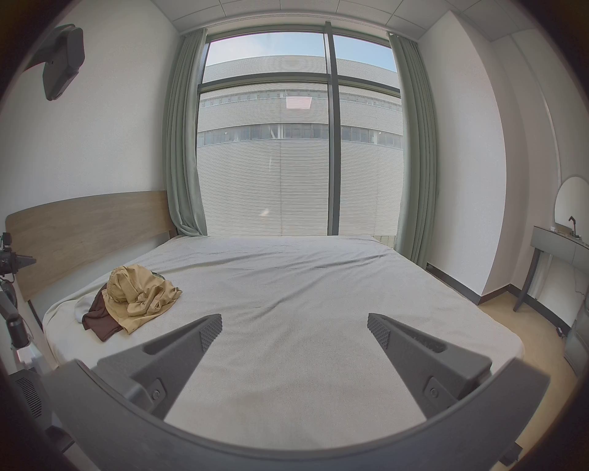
1. From the camera, how far is pixel (152, 255) (m)? Answer in JSON.
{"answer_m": 0.91}
2. dist pixel (168, 160) to pixel (302, 155) (m)? Answer in JSON.
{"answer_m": 1.31}
3. Work out how far pixel (168, 160) is from the camera's viewpoint. (Unit: m) Answer in JSON.
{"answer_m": 1.19}
